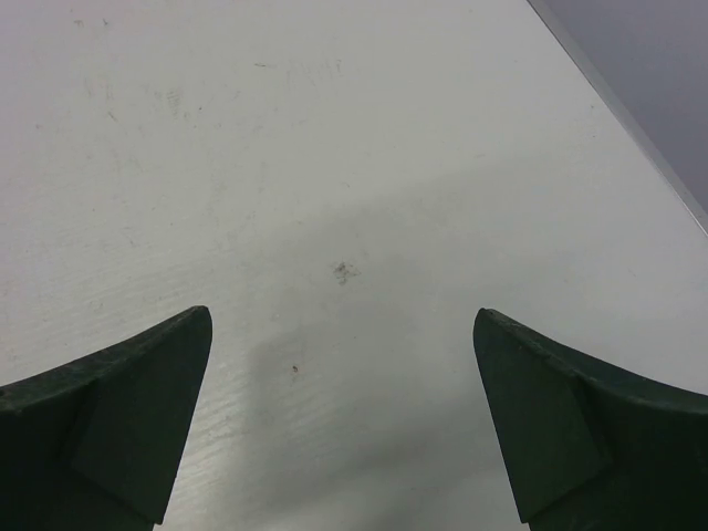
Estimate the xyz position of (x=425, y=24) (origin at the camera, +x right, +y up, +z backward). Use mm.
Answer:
(47, 152, -274)

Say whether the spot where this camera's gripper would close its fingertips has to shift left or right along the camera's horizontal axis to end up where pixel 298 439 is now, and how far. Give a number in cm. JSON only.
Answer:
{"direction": "left", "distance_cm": 2.0}

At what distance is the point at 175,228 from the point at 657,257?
0.803 feet

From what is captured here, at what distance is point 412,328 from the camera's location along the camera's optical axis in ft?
0.666

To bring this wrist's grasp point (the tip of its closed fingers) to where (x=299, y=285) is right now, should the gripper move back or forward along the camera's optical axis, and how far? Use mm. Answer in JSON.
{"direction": "forward", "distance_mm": 60}

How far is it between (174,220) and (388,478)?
0.158m

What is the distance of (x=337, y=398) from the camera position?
19.1 centimetres

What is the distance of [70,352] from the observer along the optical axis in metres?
0.195

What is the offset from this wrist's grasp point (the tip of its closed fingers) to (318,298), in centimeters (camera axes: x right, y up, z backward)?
(-1.3, 0.3, -5.8)

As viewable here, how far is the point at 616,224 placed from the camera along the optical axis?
22.5cm

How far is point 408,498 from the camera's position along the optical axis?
177 mm

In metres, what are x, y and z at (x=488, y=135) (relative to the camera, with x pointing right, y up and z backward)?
(0.077, 0.072, -0.244)

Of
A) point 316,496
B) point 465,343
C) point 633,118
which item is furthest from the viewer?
point 633,118

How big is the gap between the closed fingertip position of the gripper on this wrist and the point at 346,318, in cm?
5.5

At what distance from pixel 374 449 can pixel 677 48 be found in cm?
27.2

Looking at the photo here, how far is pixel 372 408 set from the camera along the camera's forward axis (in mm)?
190

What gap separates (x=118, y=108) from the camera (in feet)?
0.804

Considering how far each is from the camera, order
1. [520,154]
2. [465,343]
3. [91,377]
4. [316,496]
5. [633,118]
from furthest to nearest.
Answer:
[633,118] → [520,154] → [465,343] → [316,496] → [91,377]

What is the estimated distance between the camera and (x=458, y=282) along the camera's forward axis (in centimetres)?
21.2

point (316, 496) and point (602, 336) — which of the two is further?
point (602, 336)

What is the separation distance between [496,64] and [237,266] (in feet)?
0.641

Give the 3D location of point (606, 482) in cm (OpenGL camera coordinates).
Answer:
(4.4, -3.8, -7.5)

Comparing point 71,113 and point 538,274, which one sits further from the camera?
point 71,113

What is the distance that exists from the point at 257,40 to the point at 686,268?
0.271 meters

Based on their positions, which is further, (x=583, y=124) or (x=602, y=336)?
(x=583, y=124)

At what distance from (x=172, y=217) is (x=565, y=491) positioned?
20.2 centimetres

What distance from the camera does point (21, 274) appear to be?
8.20 inches
